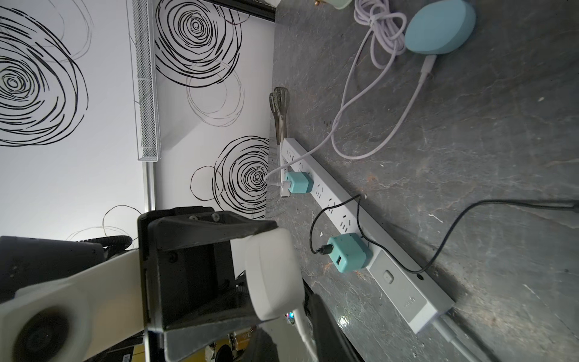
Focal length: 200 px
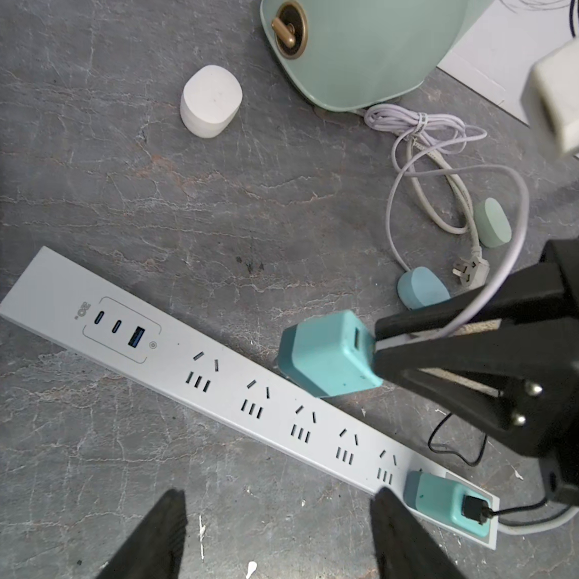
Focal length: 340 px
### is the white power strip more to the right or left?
Left

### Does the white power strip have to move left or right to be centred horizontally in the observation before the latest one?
Left

